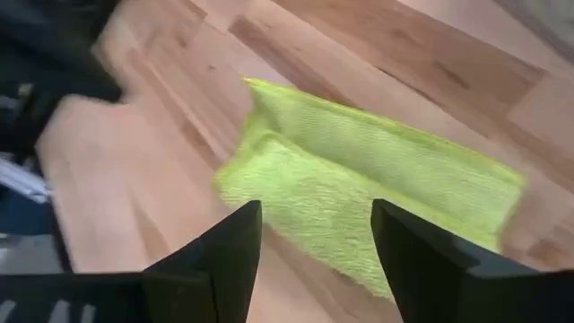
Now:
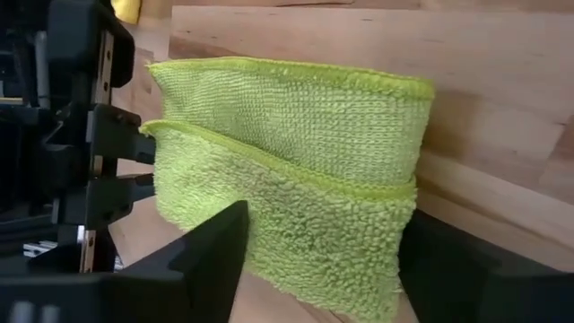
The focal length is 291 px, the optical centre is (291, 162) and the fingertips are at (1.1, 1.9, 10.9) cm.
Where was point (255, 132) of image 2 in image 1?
[377, 170]
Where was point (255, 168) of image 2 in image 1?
[375, 195]
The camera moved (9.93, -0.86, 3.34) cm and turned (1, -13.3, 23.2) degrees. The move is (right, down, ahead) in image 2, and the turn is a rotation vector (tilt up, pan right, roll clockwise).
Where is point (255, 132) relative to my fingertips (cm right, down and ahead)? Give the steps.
In image 1: (377, 170)
Lens distortion: small
Without the rotation = (377, 170) rotated by (-1, 13.3, -23.2) degrees = (452, 123)
Shift in x = 452 - 255 = 197 px
Pixels from centre = 452 - 291 = 161 px
Depth = (focal length * move right - pixels from centre * move ahead) / shift = (291 * 9.93 - 161 * 3.34) / 197 = (2889.63 - 537.74) / 197 = 2351.89 / 197 = 11.9 cm
Right of the camera = (x - centre x) * depth / focal length = (255 - 291) * 11.9 / 291 = -1.5 cm
Down from the camera = (y - centre y) * depth / focal length = (132 - 162) * 11.9 / 291 = -1.2 cm
Offset = (right, down, depth) - fingertips = (-1.5, -1.2, 11.9) - (1.1, 1.9, 10.9) = (-2.6, -3.1, 1.0) cm
Would the fingertips close on that exact spot? no
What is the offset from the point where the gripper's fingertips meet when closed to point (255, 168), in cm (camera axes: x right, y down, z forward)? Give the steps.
In image 1: (375, 195)
Lens distortion: small
Without the rotation = (375, 195) rotated by (-1, 13.3, -23.2) degrees = (462, 150)
Shift in x = 462 - 255 = 207 px
Pixels from centre = 462 - 291 = 171 px
Depth = (focal length * move right - pixels from centre * move ahead) / shift = (291 * 9.93 - 171 * 3.34) / 207 = (2889.63 - 571.14) / 207 = 2318.49 / 207 = 11.2 cm
Right of the camera = (x - centre x) * depth / focal length = (255 - 291) * 11.2 / 291 = -1.4 cm
Down from the camera = (y - centre y) * depth / focal length = (168 - 162) * 11.2 / 291 = 0.2 cm
Offset = (right, down, depth) - fingertips = (-1.4, 0.2, 11.2) - (1.1, 1.9, 10.9) = (-2.5, -1.7, 0.3) cm
Would the fingertips close on that exact spot? maybe
